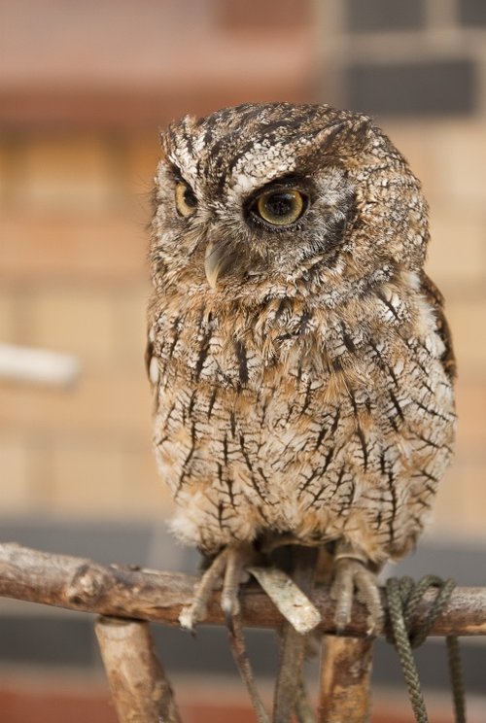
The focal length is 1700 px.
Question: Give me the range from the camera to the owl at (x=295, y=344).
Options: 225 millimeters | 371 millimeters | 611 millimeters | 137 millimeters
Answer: 611 millimeters

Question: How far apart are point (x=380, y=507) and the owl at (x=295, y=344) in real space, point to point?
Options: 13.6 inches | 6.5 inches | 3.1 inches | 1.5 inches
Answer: 3.1 inches

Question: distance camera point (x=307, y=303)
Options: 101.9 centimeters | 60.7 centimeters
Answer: 60.7 centimeters

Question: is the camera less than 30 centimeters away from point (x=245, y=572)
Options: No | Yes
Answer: No

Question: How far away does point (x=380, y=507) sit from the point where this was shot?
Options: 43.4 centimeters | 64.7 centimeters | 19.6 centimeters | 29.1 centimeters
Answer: 64.7 centimeters

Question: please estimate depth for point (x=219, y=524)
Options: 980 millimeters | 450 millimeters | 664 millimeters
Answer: 664 millimeters

